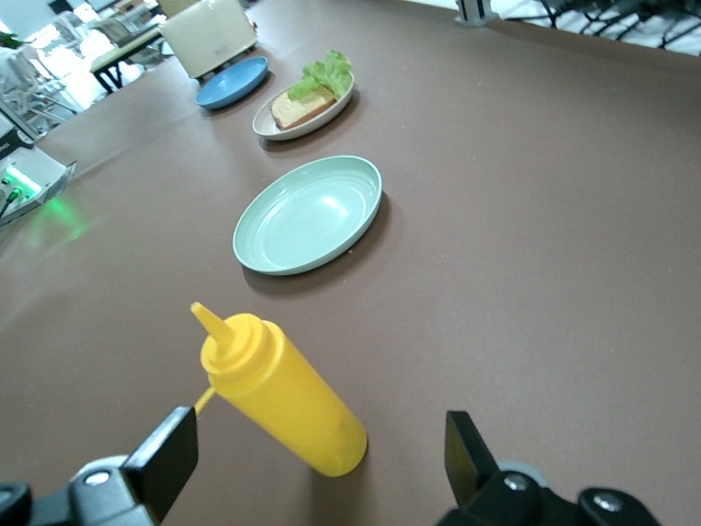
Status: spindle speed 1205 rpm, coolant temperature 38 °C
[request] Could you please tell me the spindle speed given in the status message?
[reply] The spindle speed is 1205 rpm.
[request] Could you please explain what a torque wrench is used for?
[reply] A torque wrench is used to tighten nuts and bolts to a specific torque.
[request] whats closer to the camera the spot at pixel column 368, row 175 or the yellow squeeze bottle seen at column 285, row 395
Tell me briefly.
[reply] The yellow squeeze bottle seen at column 285, row 395, it seems.
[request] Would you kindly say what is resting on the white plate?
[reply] Bread and a green lettuce leaf
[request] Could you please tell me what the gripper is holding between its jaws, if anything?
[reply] Nothing, the jaws are open
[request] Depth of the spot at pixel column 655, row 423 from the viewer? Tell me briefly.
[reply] About 25.1 centimeters from the camera.
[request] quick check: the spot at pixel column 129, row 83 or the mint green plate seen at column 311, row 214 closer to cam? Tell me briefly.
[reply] That's the mint green plate seen at column 311, row 214.
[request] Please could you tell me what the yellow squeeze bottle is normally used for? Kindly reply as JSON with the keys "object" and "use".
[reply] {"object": "yellow squeeze bottle", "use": "dispensing sauces such as mustard"}
